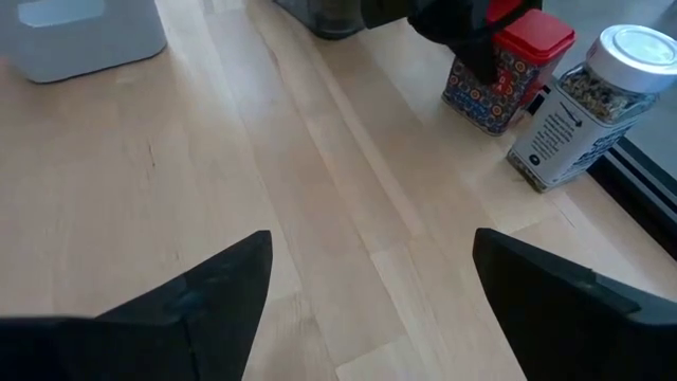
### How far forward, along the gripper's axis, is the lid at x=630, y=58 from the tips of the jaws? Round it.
around 0.10 metres

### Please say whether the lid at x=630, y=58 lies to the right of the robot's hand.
yes

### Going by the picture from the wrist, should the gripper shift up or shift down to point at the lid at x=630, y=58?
up

